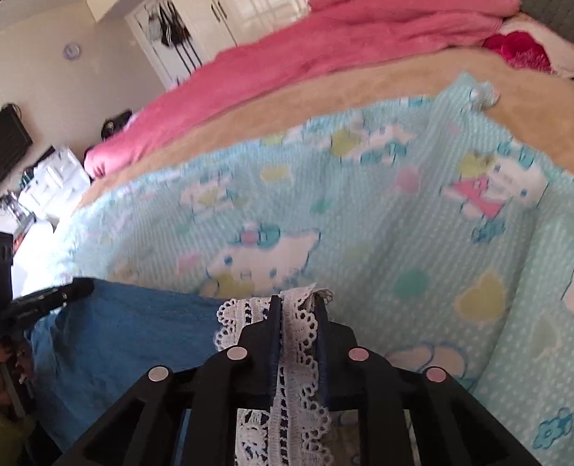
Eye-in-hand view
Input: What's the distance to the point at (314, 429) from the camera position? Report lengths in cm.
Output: ~8.5 cm
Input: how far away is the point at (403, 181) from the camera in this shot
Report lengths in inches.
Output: ~7.5 in
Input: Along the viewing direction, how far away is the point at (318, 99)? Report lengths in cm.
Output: ~43.6 cm
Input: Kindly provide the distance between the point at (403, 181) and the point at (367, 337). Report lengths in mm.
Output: ~129 mm
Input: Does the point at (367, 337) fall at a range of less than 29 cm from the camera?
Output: yes
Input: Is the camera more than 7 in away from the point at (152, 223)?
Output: yes
